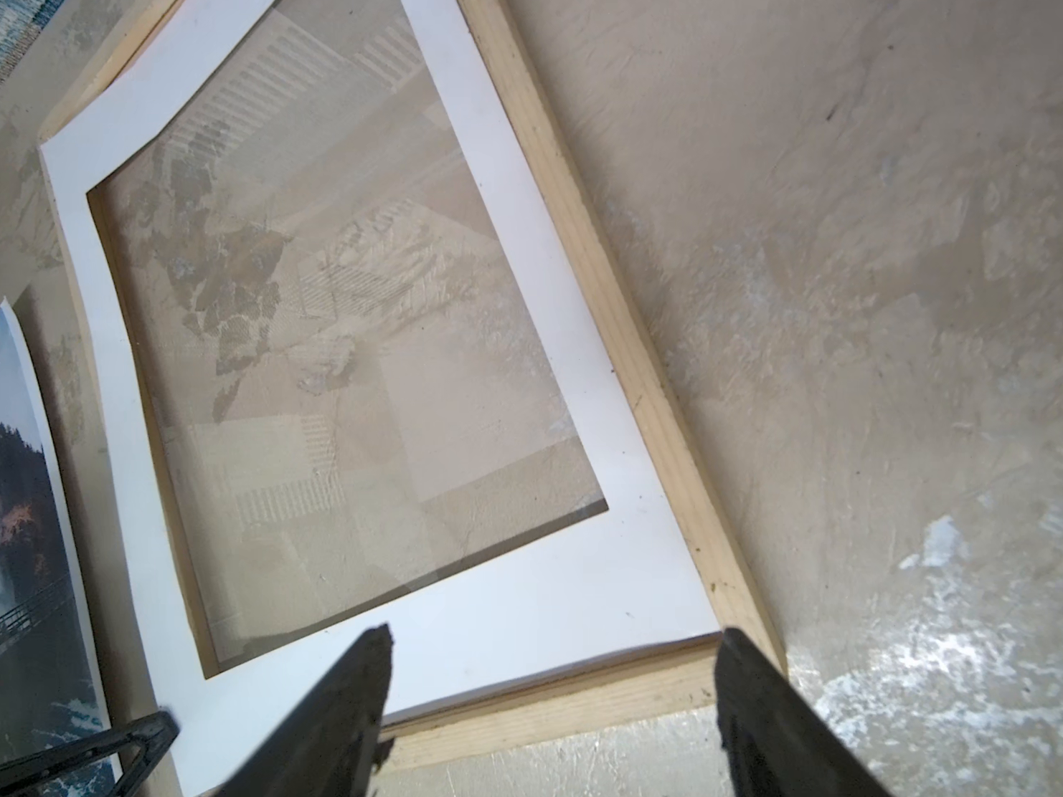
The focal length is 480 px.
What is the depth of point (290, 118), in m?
0.27
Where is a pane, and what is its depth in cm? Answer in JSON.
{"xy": [376, 454], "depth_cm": 24.8}
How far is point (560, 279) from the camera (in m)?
0.21
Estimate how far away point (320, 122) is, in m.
0.26
